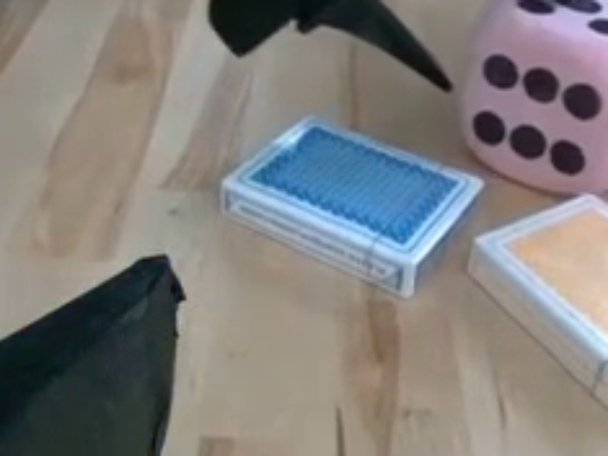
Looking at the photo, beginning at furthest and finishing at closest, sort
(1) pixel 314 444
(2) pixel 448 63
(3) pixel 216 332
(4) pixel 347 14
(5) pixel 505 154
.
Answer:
(2) pixel 448 63 → (5) pixel 505 154 → (4) pixel 347 14 → (3) pixel 216 332 → (1) pixel 314 444

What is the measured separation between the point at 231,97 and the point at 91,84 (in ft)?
0.239

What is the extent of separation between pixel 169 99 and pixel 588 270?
0.748 ft

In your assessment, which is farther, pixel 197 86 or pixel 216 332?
pixel 197 86

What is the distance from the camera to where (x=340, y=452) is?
0.274 meters

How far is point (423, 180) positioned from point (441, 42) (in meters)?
0.172

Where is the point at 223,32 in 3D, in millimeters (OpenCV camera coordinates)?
(-32, -80, 343)

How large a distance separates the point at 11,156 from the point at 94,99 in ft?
0.192

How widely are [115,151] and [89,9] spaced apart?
15.6 cm

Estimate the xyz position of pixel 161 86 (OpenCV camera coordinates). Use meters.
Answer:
(-0.074, -0.074, 0.443)

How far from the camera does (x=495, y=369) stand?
0.303 m

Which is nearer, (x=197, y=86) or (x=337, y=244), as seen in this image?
(x=337, y=244)

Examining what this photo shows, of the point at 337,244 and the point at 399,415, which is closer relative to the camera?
the point at 399,415

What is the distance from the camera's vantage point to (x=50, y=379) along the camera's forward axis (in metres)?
0.076

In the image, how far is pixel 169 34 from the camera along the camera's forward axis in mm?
489

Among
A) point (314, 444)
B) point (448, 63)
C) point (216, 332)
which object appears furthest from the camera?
point (448, 63)

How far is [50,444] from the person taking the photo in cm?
7.5

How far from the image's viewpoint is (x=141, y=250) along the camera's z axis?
34.5cm

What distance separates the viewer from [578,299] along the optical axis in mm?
303

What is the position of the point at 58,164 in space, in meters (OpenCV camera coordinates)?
(-0.110, -0.029, 0.387)

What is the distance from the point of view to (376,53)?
1.583 feet

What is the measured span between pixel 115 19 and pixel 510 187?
26.2cm

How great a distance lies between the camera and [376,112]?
17.05 inches
